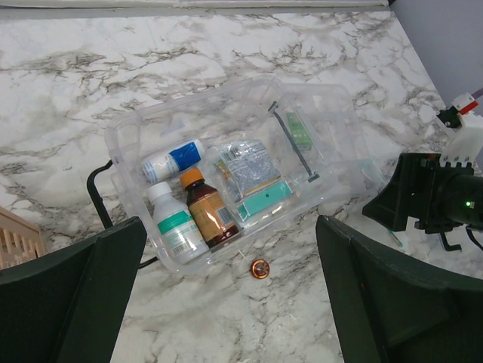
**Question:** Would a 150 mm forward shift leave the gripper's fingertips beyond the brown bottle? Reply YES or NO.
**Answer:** YES

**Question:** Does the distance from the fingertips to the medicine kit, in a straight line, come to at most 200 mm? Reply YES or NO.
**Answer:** NO

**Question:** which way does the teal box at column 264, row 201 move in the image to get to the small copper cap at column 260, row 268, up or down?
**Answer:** Down

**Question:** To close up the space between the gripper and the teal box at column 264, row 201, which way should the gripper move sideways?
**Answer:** Right

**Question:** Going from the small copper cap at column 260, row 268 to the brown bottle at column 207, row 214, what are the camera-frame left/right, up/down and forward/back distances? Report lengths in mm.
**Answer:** 66 mm to the left, 76 mm up and 41 mm back

